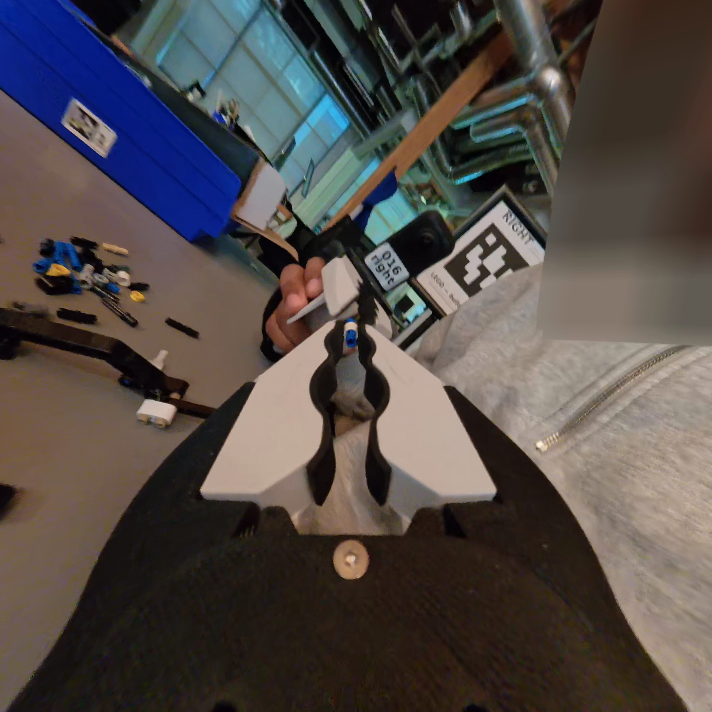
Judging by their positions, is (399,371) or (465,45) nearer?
(399,371)

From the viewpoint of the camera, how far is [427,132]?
2.520 metres

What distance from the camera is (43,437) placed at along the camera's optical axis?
0.375ft

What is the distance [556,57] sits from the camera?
6.667ft

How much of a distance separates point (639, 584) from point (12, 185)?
1.436ft

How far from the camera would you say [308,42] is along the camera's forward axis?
15.212 ft

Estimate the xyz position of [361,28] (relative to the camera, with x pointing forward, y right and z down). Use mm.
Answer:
(3604, 69, -3948)

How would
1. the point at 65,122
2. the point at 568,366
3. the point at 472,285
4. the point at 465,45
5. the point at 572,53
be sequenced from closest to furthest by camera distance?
the point at 568,366 → the point at 65,122 → the point at 472,285 → the point at 572,53 → the point at 465,45

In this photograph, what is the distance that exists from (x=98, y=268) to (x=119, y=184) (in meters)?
0.218

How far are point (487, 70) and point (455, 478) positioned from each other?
3421 millimetres

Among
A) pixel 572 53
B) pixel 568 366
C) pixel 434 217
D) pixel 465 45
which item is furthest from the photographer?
pixel 465 45

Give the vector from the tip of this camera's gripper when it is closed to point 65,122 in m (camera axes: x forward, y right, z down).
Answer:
(0.158, -0.303, -0.228)

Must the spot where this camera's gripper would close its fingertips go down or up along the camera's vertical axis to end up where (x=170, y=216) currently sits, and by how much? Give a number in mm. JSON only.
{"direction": "up", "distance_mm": 156}

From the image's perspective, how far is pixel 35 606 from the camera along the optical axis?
8.4 centimetres

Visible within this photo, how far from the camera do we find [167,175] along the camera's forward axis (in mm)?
344

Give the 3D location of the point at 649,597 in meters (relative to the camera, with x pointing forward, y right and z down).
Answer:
(0.137, 0.134, 0.111)

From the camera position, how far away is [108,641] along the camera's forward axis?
0.042m

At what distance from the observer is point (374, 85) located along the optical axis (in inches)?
166.13

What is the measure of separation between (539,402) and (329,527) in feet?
0.573

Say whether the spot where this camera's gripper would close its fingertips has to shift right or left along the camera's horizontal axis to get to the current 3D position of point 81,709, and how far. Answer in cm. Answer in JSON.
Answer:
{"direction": "left", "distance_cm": 3.3}

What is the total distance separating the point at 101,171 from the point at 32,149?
83 millimetres

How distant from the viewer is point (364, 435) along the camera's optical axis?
0.255 metres

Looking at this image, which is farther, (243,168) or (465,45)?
(465,45)

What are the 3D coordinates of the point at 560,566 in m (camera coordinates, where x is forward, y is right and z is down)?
(0.053, 0.036, 0.037)

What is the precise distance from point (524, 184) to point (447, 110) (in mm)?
1235

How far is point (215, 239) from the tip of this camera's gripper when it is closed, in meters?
0.434

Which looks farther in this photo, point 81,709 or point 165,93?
point 165,93
